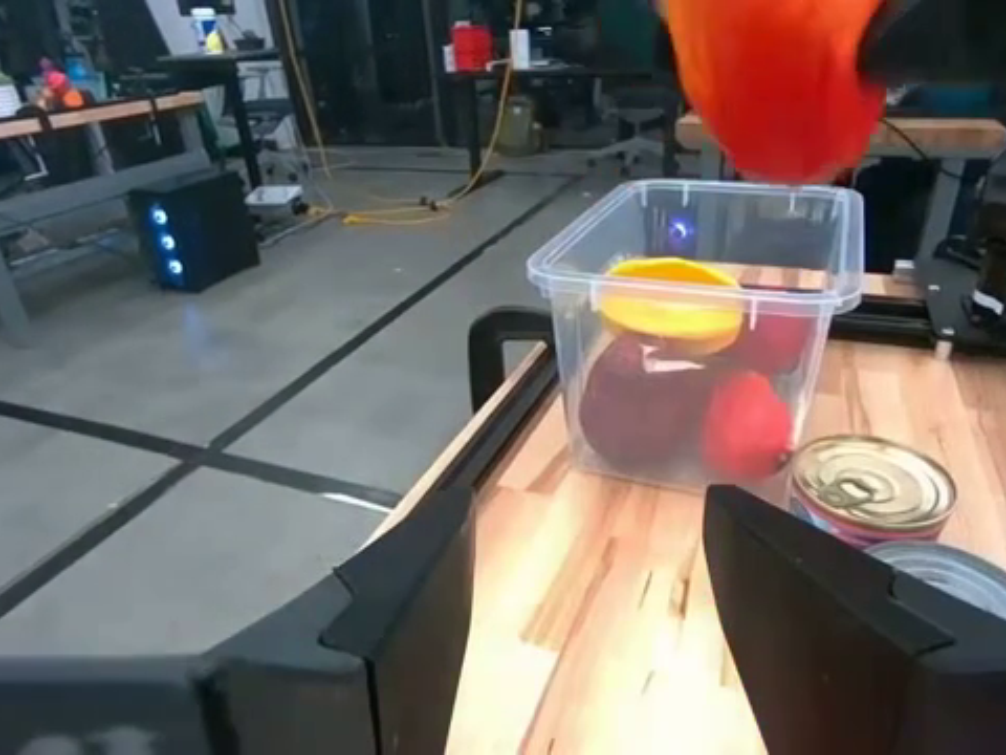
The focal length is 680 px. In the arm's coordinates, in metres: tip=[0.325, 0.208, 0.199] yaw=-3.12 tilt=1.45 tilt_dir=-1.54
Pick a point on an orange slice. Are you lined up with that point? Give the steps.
Orange slice: at (671, 305)
Spot straight below the gripper: below the image
Offset right in the image ≈ 0.056 m
Offset up in the image ≈ 0.260 m
Image right, in the arm's axes = (cos(yaw), sin(yaw)) = (cos(-3.12), sin(-3.12)) = (-1.000, -0.022)
Image up, in the arm's axes = (-sin(yaw), cos(yaw)) = (0.022, -1.000)
Move = offset right · image right + offset up · image up = 0.056 · (-1.000, -0.022) + 0.260 · (0.022, -1.000) = (-0.050, -0.261) m
New position = tip + move = (0.325, 0.208) + (-0.050, -0.261) = (0.275, -0.053) m
Distance to move = √((-0.050)² + (-0.261)²) = 0.266 m
Lined up (within 0.02 m)? 0.266 ≥ 0.02, so no
